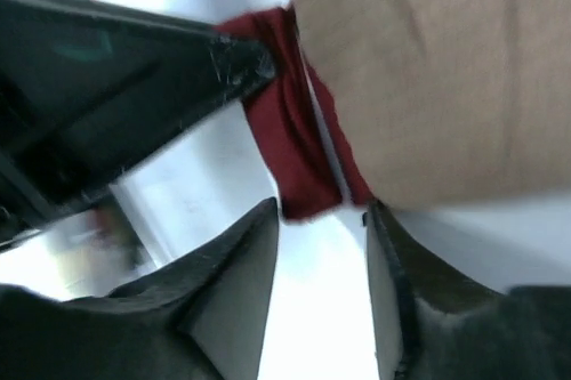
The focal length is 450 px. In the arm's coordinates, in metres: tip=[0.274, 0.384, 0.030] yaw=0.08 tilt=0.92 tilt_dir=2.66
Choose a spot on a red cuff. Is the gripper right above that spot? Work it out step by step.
Red cuff: at (294, 146)
Where the gripper would land: (321, 210)
Gap right in the image ≈ -0.010 m
Gap up in the image ≈ 0.020 m
Image right, in the arm's axes = (cos(yaw), sin(yaw)) = (cos(0.08), sin(0.08)) = (0.997, 0.080)
Image up, in the arm's axes = (-sin(yaw), cos(yaw)) = (-0.080, 0.997)
Move = gap right * image right + gap up * image up = -0.010 * (0.997, 0.080) + 0.020 * (-0.080, 0.997) = (-0.012, 0.019) m
Goal = tip + move = (0.274, 0.384) + (-0.012, 0.019) = (0.262, 0.403) m
Distance to move = sqrt((-0.012)^2 + 0.019^2) = 0.022 m
Lined up (within 0.02 m)? 0.022 >= 0.02, so no
